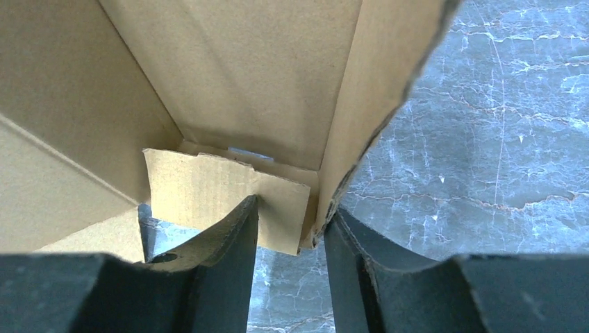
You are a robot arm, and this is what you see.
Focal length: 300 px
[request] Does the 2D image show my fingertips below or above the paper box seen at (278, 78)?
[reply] below
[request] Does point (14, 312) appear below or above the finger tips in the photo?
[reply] below
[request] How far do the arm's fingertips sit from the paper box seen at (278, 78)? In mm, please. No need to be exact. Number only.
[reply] 62
